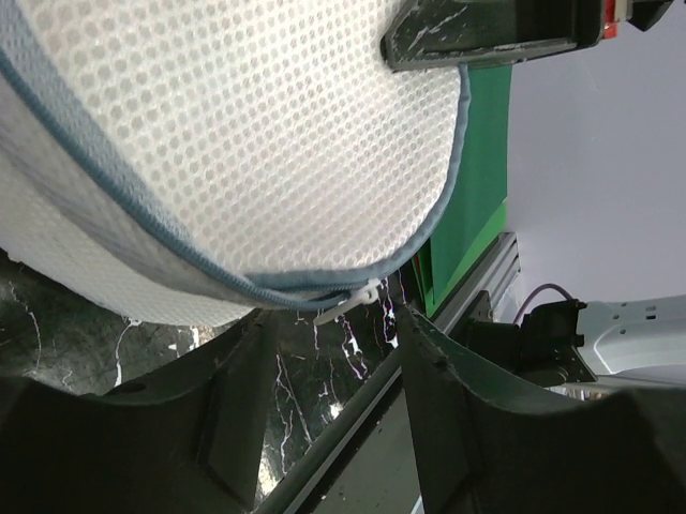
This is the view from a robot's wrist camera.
Q: Of pixel (x=240, y=261) and pixel (x=389, y=286), which has the smaller depth? Return JSON.
A: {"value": "pixel (x=240, y=261)"}
Q: Where along the depth axis is pixel (x=378, y=271), counting from the camera? I need it in centimeters. Return JSON.
A: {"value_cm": 13.7}
Q: What's the depth to pixel (x=154, y=224)? I need it in centimeters. Return JSON.
A: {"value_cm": 9.4}
Q: Give the depth of pixel (x=337, y=202) relative to the camera. I need it in centimeters. Return JSON.
A: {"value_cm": 13.5}
Q: What's the z-distance of pixel (x=314, y=38) from the camera? I need it in centimeters. Return JSON.
A: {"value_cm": 12.7}
Q: is the camera less than 50 centimeters away from pixel (x=313, y=458)
Return JSON.
A: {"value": true}
Q: How far are pixel (x=313, y=458) and pixel (x=240, y=261) from each other? I need it in centimeters. Return JSON.
A: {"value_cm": 24.8}
Q: Pixel (x=378, y=271) from pixel (x=389, y=286), distance? I need it in centimeters. Return JSON.
A: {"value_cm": 27.0}
